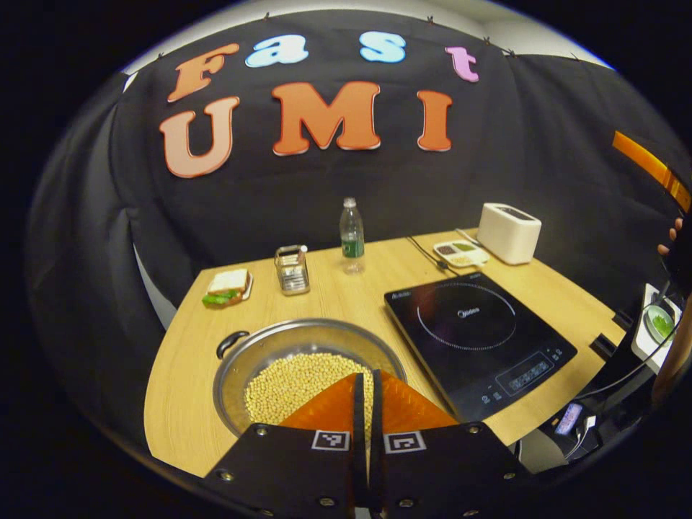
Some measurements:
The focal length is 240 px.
Quick one: depth of the spot at pixel <335, 338>? Round it.
Answer:
Looks like 14 inches.
Guess how far the spot at pixel <347, 404> is from the lens. Round it.
Answer:
4 inches from the camera.
From the camera's point of view, which is nearer: the spot at pixel <441, 306> or the spot at pixel <223, 253>?
Answer:
The spot at pixel <441, 306> is closer.
What's the depth of the spot at pixel <386, 389> in this frame? Round it.
Answer:
Roughly 4 inches from the viewpoint.
how far away is the spot at pixel <323, 284> from the spot at pixel <441, 306>
Round it.
Answer:
Estimated: 12 inches.
camera to the spot at pixel <323, 284> distance pls
Round it.
Answer:
Approximately 23 inches.
Where along the depth axis is the spot at pixel <204, 372>, counting from the camera? Round it.
Answer:
I'd say 13 inches.
